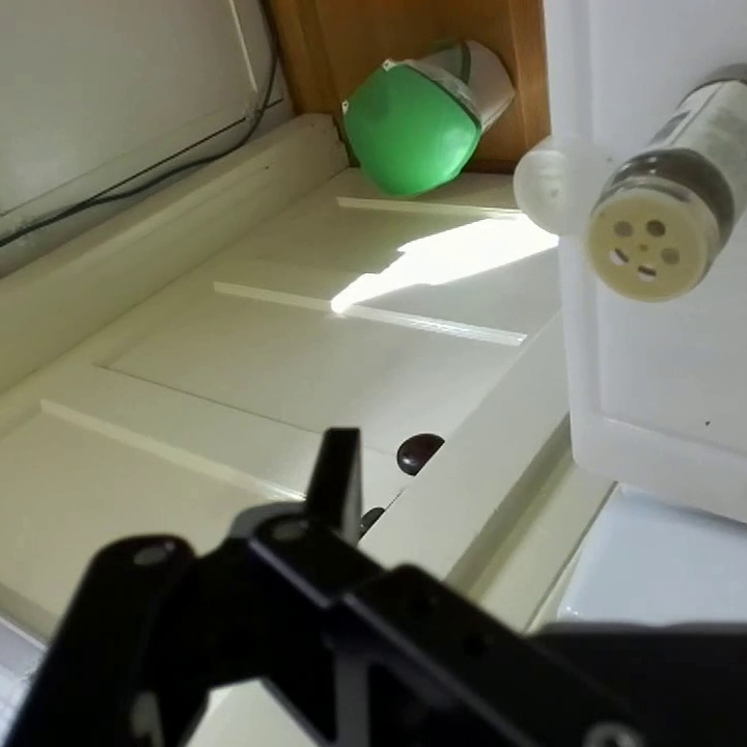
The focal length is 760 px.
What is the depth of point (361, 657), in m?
0.09
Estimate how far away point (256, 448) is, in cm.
100.4
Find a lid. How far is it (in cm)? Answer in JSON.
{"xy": [411, 131], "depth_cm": 135.6}
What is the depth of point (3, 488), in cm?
107.6
